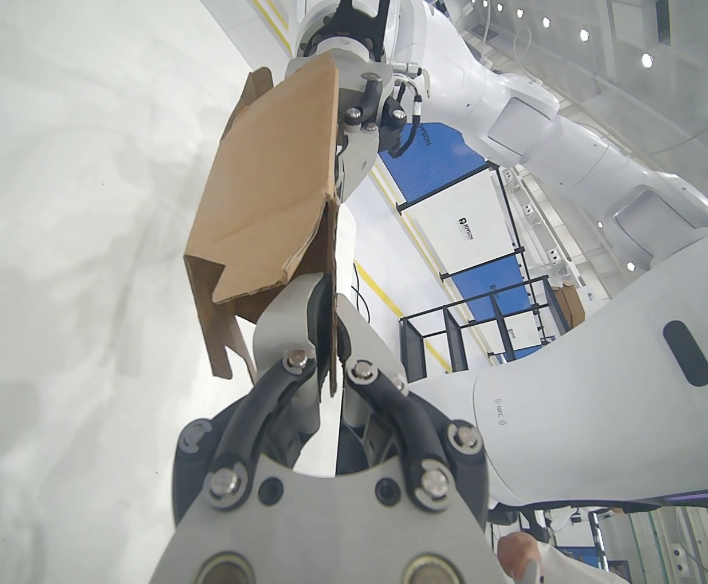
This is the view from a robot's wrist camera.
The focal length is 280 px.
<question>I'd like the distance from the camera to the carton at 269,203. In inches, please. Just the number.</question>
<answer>4.4</answer>
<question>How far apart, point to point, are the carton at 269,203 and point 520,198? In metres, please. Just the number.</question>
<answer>4.866</answer>
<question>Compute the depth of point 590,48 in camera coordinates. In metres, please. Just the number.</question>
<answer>3.811</answer>
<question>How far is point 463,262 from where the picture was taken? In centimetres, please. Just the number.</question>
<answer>389.4</answer>
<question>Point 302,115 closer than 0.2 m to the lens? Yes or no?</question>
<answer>yes</answer>
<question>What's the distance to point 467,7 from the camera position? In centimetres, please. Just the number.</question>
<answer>446.6</answer>
